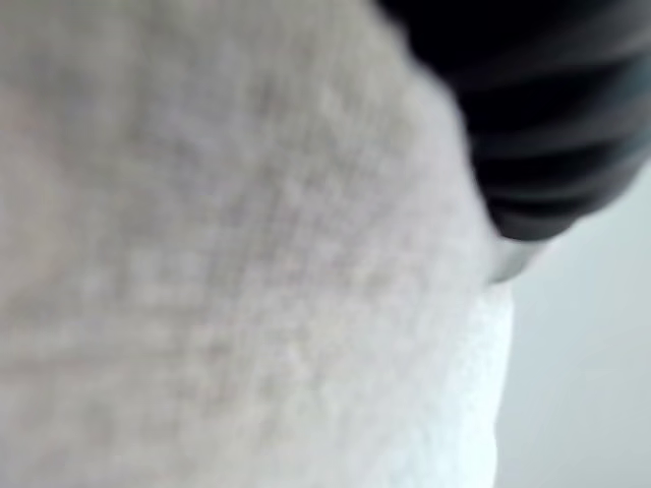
The grey fabric near 234,255 and pixel 410,86: which of them is farther from the lens?
Pixel 410,86

Along the viewing direction, how far away is pixel 305,459?
0.046 metres

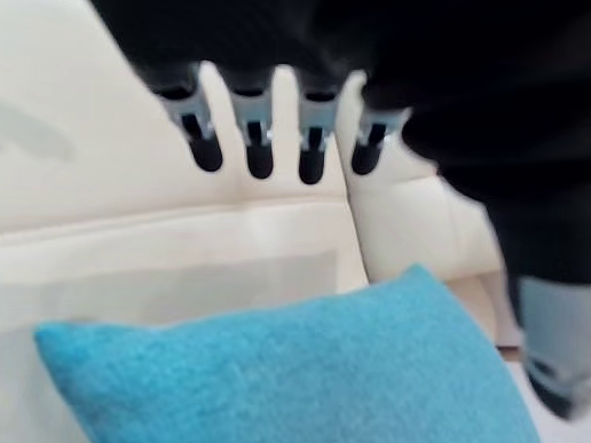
Pixel 26,300 and pixel 347,408: which of them is farther from the lens?
Pixel 26,300

Along the viewing direction, how far away is the blue cushion near 308,406?
0.118 metres

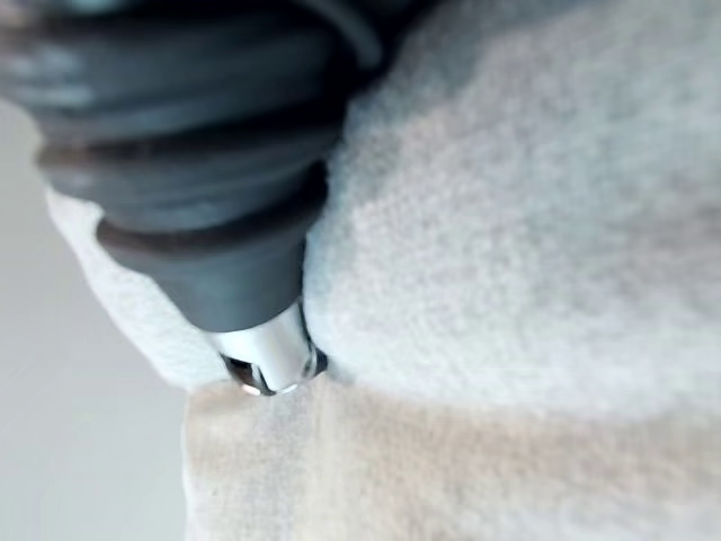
Pixel 643,135 and pixel 234,310: which of them is farther from the lens?
Pixel 234,310

Along the viewing direction, how far away is the cushion near 518,224?
0.050 metres

